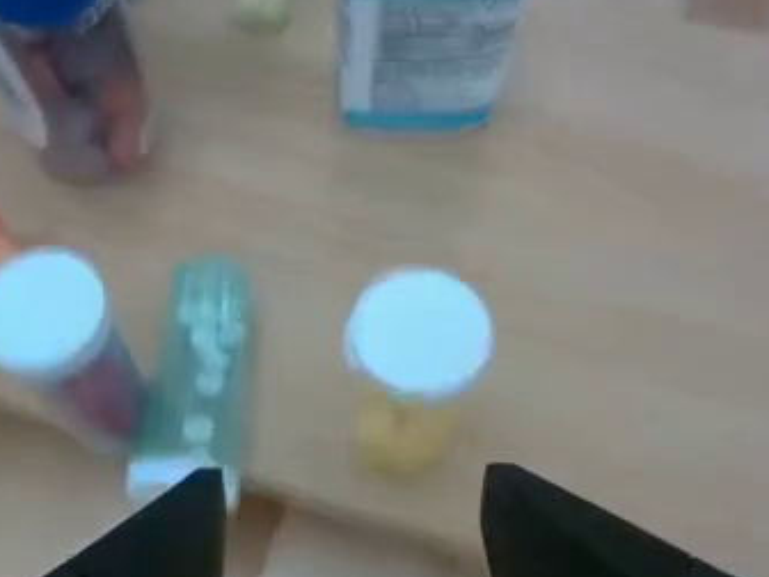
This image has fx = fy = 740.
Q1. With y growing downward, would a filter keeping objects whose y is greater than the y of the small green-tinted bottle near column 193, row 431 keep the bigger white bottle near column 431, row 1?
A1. no

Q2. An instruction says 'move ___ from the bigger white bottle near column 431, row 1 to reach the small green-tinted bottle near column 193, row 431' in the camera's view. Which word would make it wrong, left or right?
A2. right

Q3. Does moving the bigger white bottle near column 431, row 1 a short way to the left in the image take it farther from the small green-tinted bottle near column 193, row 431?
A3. no

